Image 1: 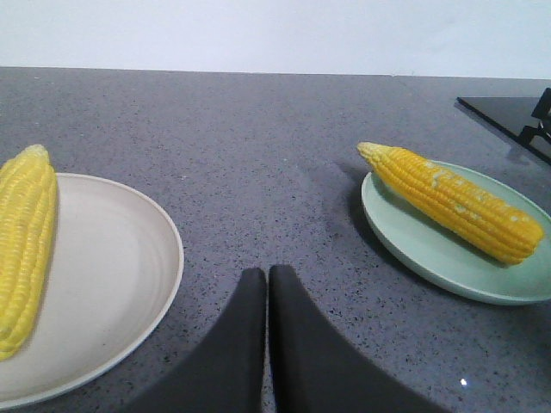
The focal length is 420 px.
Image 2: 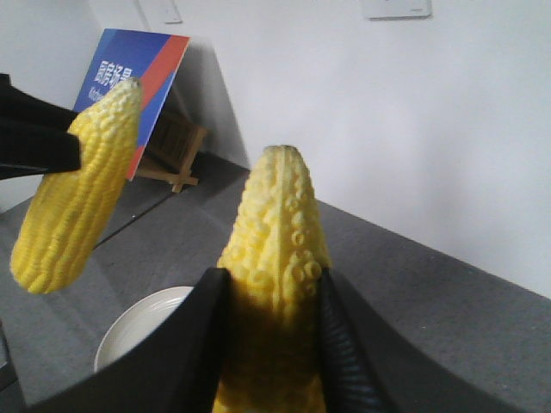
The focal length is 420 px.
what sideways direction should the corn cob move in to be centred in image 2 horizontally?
Right.
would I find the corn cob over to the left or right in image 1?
Right.
